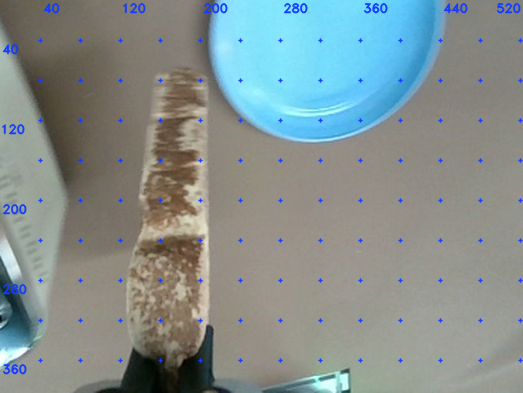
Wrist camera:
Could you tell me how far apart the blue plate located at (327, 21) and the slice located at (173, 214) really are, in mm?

approx. 373 millimeters

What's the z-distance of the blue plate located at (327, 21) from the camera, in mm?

approx. 472 millimeters

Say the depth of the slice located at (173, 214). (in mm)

approx. 142 millimeters

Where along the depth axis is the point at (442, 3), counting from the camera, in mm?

approx. 492 millimeters

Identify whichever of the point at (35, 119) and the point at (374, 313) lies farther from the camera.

the point at (374, 313)

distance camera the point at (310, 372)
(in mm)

approx. 710 millimeters

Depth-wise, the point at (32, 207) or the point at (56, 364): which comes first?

the point at (32, 207)

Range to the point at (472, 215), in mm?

approx. 631 millimeters

